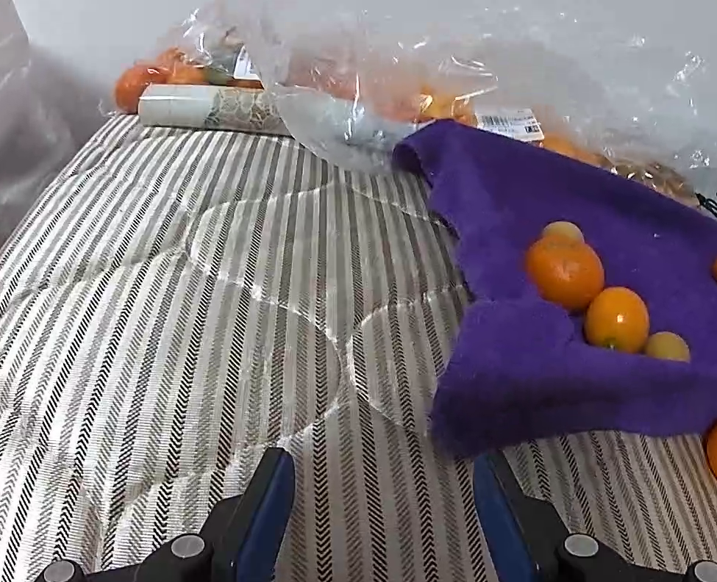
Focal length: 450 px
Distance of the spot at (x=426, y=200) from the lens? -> 0.27 m
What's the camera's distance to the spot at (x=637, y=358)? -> 0.14 m
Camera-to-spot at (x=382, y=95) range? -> 0.29 m
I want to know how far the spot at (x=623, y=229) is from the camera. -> 0.31 m
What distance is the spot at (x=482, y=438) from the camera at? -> 0.14 m
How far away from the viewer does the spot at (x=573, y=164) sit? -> 0.30 m
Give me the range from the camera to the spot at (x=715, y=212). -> 0.41 m
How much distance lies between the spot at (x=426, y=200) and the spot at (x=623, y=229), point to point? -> 0.17 m
